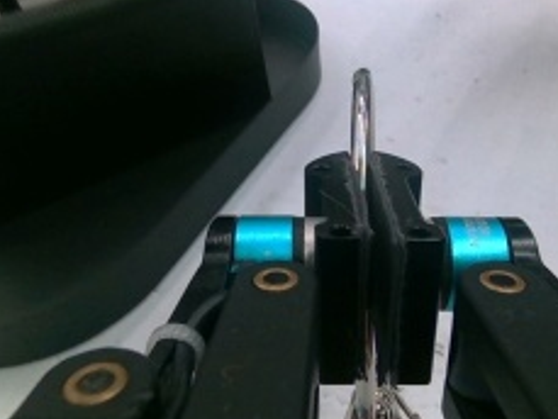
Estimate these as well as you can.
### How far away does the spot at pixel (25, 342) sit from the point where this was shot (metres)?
0.219

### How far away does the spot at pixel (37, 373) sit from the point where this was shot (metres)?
0.227

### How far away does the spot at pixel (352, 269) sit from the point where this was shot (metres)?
0.084

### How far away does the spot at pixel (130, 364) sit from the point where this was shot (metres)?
0.062

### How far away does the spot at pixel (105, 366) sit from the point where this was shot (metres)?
0.062

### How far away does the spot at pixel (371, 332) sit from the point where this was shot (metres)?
0.092

